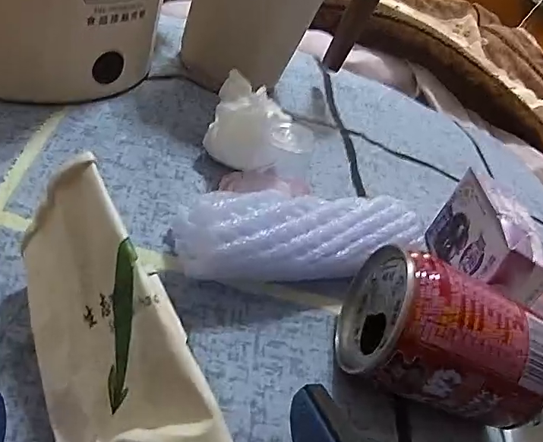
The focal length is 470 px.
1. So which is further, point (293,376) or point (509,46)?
Point (509,46).
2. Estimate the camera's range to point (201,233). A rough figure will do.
15cm.
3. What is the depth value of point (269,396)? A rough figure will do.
15cm.
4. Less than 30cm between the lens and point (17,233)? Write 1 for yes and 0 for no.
1
